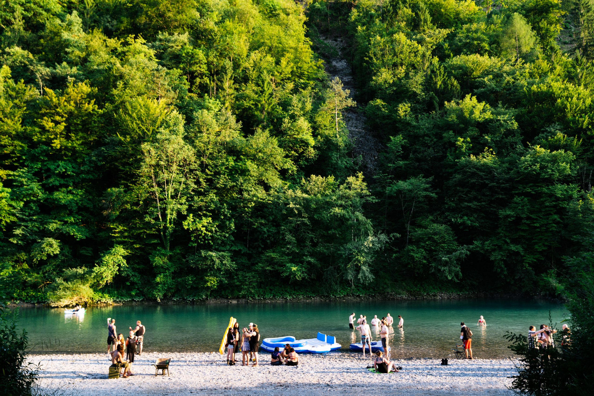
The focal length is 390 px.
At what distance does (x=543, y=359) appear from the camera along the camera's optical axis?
809 cm

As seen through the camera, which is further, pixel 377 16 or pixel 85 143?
pixel 377 16

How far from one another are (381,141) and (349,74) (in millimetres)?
20415

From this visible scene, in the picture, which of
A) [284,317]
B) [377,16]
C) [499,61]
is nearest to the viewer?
[284,317]

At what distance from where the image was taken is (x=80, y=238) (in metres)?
33.2

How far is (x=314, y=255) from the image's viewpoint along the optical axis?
35.1 metres

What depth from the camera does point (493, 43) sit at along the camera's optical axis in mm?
51250

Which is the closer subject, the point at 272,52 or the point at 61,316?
the point at 61,316

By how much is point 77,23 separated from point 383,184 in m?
40.0

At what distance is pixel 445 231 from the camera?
115 feet

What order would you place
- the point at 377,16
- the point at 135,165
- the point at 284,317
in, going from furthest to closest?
1. the point at 377,16
2. the point at 135,165
3. the point at 284,317

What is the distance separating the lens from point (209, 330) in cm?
2211

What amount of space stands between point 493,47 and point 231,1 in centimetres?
3852

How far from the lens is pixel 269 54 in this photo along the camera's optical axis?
49.4m

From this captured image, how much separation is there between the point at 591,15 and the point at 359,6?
34689 millimetres

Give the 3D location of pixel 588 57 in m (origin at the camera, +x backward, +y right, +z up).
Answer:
(-51.62, 38.94, 18.81)

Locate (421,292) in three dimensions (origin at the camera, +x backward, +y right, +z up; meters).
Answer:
(-34.78, 11.22, -8.54)

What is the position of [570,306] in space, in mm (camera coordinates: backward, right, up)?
(-8938, 6322, -2516)

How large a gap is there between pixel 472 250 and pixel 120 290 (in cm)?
3156

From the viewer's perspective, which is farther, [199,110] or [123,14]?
[123,14]

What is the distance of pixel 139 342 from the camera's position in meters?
16.5

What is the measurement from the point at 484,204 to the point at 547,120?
12.1 metres

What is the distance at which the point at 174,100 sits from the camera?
130 ft
